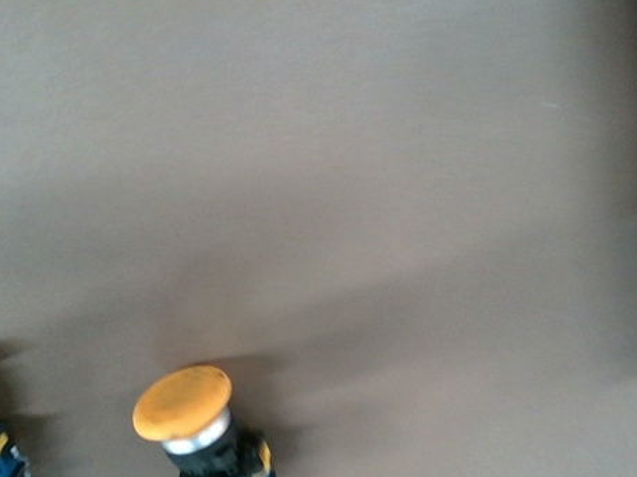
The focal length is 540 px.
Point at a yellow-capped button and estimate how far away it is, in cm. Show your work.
Position in the image: (188, 399)
Edge pixels: (138, 433), (226, 375)
Apparent size = √((226 - 138)² + (433 - 375)²) = 105 px
True size ≈ 3.9 cm
Distance from the camera = focal length × true size / apparent size = 540 × 3.9 / 105 = 20.1 cm
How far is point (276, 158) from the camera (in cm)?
18.5
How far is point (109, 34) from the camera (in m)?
0.169
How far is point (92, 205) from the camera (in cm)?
19.1
